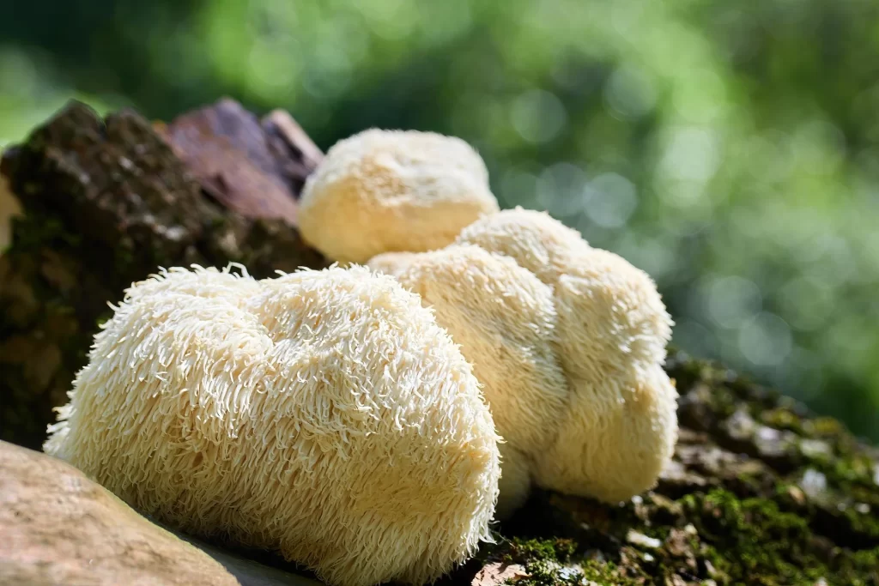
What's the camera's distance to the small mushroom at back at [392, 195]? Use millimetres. 372 millimetres from the camera.
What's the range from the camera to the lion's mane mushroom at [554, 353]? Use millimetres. I'd say 325 millimetres.
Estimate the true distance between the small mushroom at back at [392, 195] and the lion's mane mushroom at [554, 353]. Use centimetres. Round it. 10 centimetres or so.
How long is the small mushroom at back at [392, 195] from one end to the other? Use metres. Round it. It measures roughly 0.08 metres.
